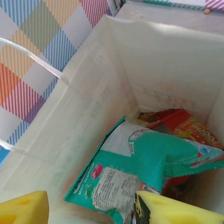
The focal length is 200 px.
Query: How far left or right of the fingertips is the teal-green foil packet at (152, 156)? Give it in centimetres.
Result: 5.6 centimetres right or so.
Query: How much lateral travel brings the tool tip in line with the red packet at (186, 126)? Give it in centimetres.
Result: 11.2 centimetres right, roughly.
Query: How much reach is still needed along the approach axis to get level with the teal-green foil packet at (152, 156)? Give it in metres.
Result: The teal-green foil packet at (152, 156): 0.084 metres.
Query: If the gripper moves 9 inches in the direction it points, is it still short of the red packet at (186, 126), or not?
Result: No.
